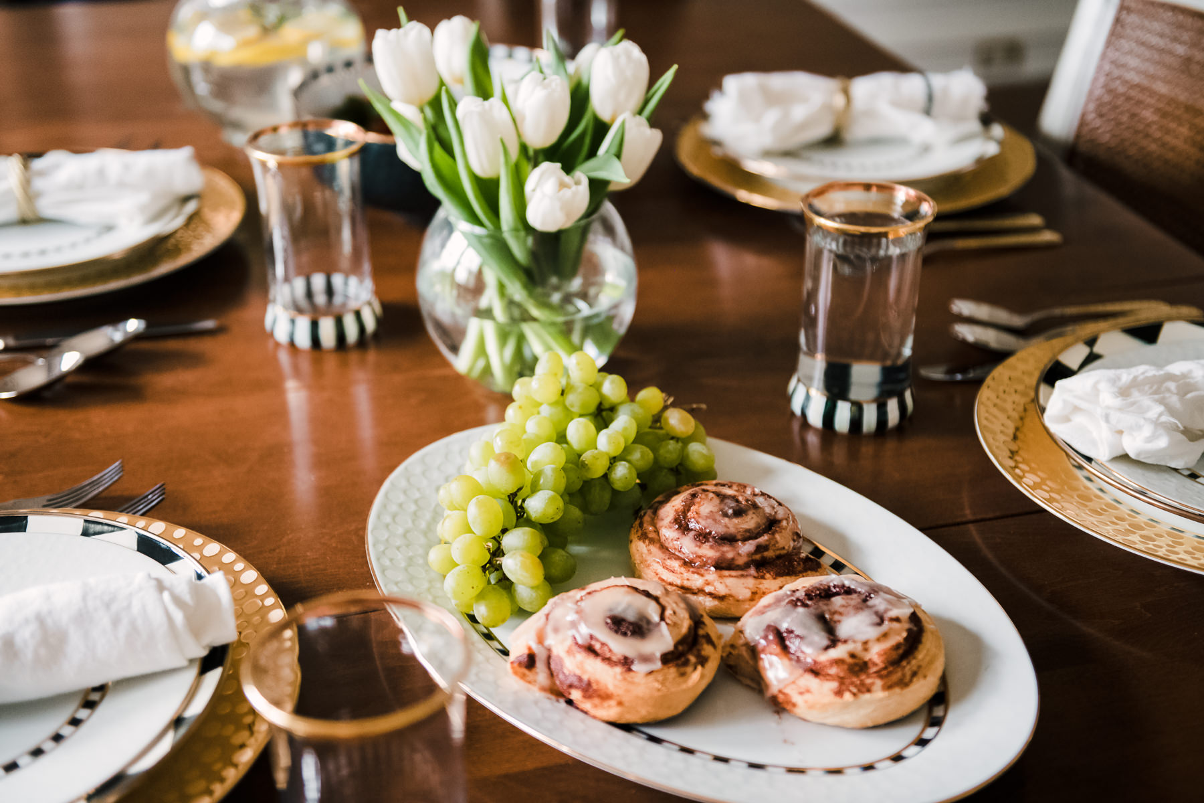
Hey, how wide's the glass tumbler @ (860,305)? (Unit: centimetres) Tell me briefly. 7.0 centimeters wide.
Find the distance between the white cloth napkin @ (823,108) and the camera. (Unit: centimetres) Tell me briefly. The depth is 129.3 centimeters.
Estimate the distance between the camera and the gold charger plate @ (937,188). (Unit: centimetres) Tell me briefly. 126.3 centimeters.
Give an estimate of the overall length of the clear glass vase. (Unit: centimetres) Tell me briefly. I'd say 14.5 centimeters.
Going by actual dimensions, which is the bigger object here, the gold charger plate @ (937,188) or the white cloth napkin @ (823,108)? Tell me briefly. The gold charger plate, at its longest.
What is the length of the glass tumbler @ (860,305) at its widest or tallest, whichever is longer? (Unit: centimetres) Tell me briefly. Around 16.1 centimeters long.
